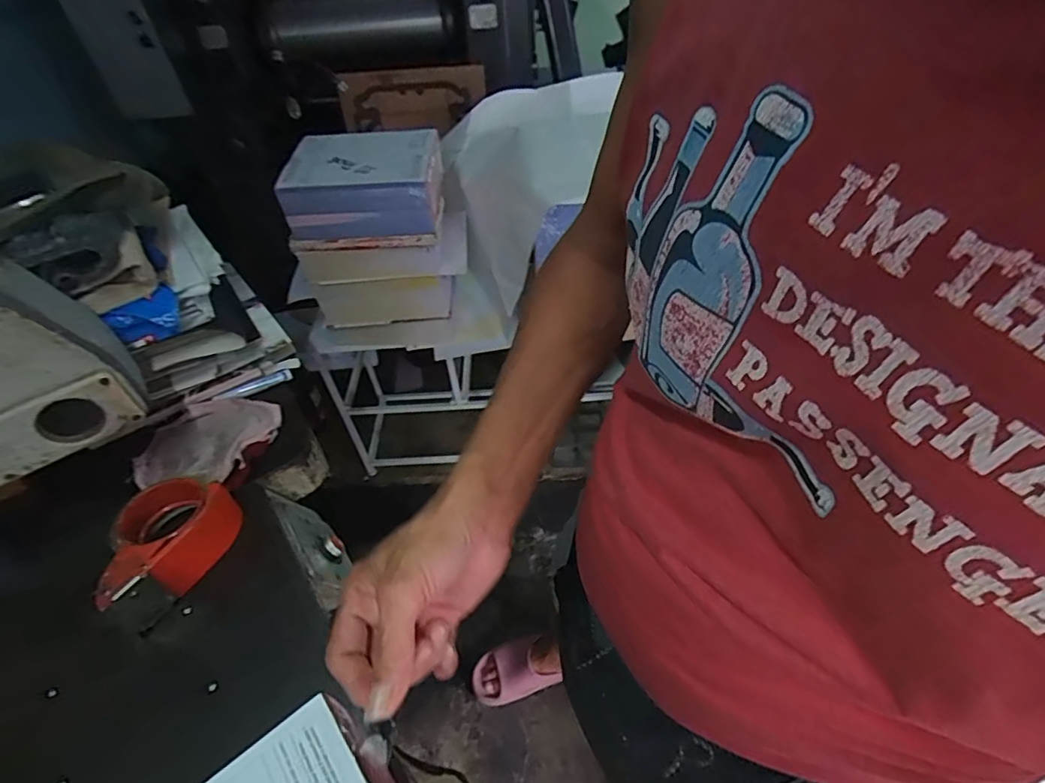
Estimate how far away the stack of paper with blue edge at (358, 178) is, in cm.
106.9
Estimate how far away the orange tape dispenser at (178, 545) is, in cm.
53.3
